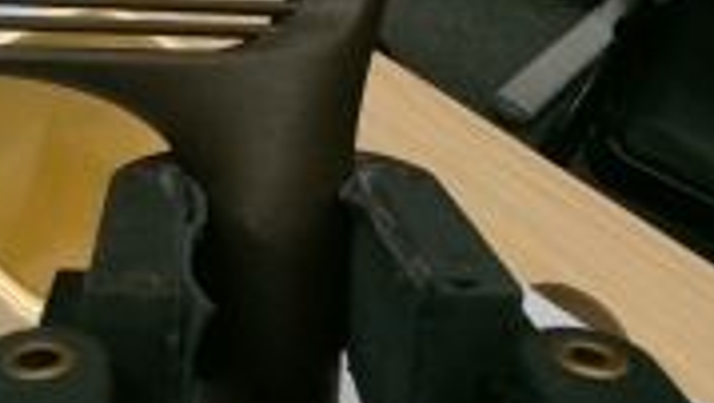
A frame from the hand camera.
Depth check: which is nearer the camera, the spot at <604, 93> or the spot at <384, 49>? The nearer to the camera, of the spot at <604, 93> and the spot at <384, 49>, is the spot at <604, 93>.
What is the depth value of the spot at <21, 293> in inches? The distance between the lens and the spot at <21, 293> is 6.2 inches.
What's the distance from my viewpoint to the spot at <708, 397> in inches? The scene depth at the spot at <708, 397> is 14.3 inches.
